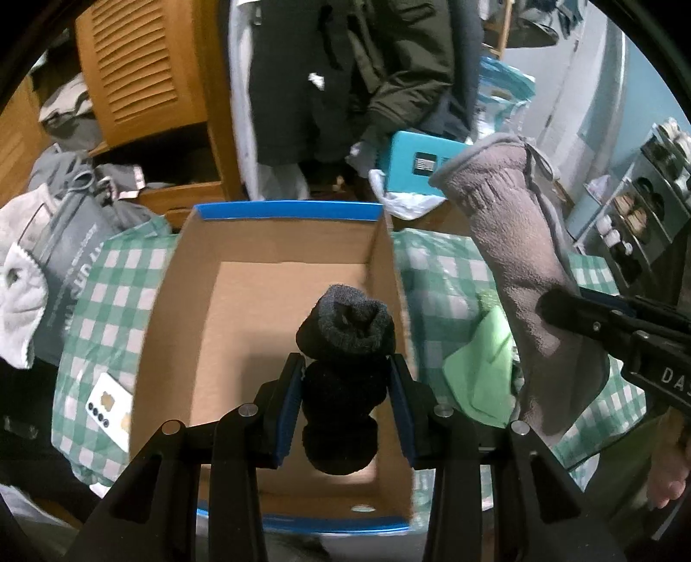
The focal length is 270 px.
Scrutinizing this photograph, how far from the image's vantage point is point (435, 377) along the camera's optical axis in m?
0.282

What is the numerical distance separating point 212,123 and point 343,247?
0.539m

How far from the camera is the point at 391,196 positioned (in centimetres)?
53.8

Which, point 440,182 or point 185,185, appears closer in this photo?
point 440,182

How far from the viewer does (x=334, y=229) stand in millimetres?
310

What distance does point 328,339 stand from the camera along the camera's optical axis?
0.098 metres

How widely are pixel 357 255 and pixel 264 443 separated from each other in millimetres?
307

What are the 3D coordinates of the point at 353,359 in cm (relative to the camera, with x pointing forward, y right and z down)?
(9.8, 0.4, 2.6)

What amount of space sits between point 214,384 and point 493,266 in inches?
11.92

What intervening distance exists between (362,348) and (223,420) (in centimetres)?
5.6

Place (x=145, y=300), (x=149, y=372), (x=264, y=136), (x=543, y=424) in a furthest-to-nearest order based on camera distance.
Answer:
(x=264, y=136) → (x=145, y=300) → (x=149, y=372) → (x=543, y=424)

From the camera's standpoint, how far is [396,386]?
0.315 ft

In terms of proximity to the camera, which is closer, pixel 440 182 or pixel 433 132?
pixel 440 182

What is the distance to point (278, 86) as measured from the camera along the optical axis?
398 mm

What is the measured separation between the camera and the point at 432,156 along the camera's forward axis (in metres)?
0.483

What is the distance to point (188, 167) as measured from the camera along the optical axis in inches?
29.33

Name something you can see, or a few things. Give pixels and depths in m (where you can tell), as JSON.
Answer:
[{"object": "glove", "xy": [518, 259], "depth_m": 0.114}, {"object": "open cardboard box", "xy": [258, 302], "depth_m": 0.334}, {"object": "wooden louvred cabinet", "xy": [138, 73]}, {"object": "rolled black sock", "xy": [345, 346], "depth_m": 0.097}]

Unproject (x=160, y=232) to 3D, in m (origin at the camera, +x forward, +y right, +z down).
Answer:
(0.457, -0.392, -0.125)
